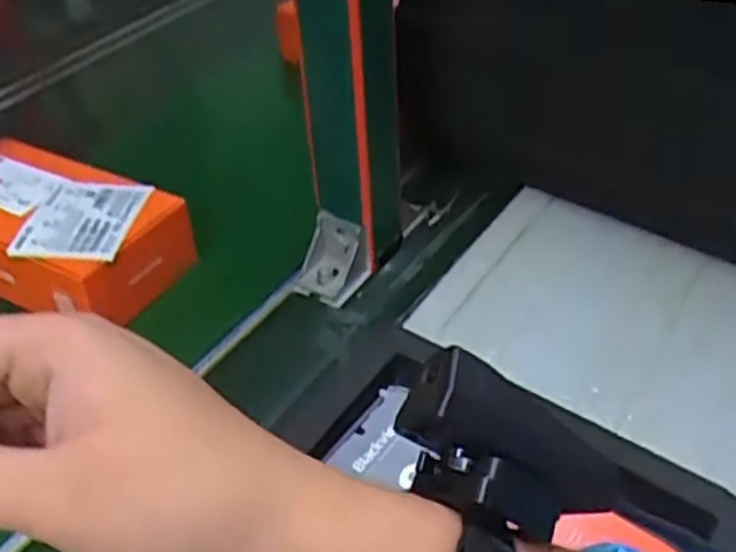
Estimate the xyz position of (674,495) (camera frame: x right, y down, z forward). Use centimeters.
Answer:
(14.8, 10.6, 40.2)

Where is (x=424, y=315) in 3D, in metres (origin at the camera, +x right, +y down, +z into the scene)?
(0.037, 0.025, 0.535)

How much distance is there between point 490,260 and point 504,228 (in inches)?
0.89

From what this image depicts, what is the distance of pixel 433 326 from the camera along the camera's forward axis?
538 mm

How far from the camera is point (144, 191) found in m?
0.592

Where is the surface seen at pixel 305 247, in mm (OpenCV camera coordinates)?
(-45, -20, 596)

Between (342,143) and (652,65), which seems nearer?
(652,65)

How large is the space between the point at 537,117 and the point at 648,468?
0.225m

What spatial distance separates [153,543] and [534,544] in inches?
4.75

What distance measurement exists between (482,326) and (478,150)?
0.143m

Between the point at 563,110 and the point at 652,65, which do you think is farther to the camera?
the point at 563,110

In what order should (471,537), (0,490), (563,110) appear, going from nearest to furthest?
1. (0,490)
2. (471,537)
3. (563,110)

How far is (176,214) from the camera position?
58.6 cm

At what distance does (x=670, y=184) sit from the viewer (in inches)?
24.52

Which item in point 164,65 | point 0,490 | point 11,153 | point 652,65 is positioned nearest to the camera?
point 0,490

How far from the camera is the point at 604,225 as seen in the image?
0.648 meters

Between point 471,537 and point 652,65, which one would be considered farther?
point 652,65

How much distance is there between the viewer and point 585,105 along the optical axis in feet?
1.624

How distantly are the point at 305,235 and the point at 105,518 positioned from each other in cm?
39.6

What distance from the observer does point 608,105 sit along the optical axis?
0.495 m

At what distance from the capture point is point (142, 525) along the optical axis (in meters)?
0.211

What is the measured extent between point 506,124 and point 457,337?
143 mm

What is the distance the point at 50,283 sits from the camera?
0.537 meters
